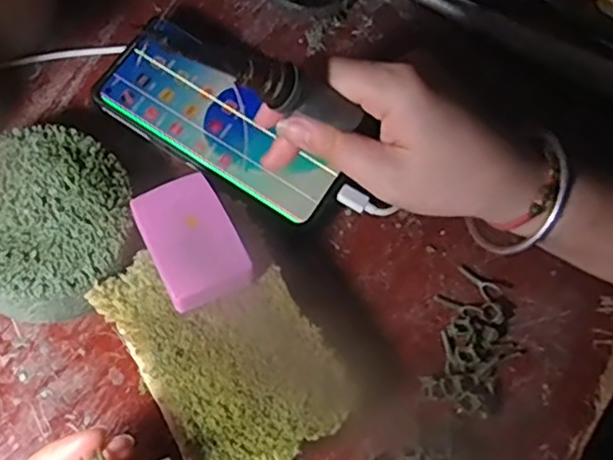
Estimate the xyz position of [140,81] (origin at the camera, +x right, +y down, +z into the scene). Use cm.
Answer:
(-10.4, -9.2, 37.8)

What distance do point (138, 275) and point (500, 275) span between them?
0.712 feet

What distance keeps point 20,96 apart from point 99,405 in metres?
0.207

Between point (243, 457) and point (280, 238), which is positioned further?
point (280, 238)

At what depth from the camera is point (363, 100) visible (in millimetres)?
307

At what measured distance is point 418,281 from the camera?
1.273ft

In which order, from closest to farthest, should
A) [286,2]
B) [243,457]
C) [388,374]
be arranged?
[243,457], [388,374], [286,2]

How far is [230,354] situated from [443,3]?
292mm

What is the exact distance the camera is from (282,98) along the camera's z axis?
29.0cm

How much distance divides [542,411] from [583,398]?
1.08 inches

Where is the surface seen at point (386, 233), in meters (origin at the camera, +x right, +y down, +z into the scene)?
(0.046, 0.003, 0.395)

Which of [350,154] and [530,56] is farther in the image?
[530,56]

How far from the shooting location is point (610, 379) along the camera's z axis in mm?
389

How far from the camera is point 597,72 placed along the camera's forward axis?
0.452 metres

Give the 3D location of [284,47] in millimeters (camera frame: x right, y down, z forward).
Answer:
(-17, -126, 436)

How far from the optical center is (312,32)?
440 mm

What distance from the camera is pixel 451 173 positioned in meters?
0.313

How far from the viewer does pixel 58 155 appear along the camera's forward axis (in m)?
0.332

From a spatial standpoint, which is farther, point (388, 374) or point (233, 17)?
point (233, 17)

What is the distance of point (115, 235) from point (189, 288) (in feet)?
0.189

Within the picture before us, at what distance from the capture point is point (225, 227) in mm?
317

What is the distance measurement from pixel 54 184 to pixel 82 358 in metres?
0.098

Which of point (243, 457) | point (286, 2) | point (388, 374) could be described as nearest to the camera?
point (243, 457)
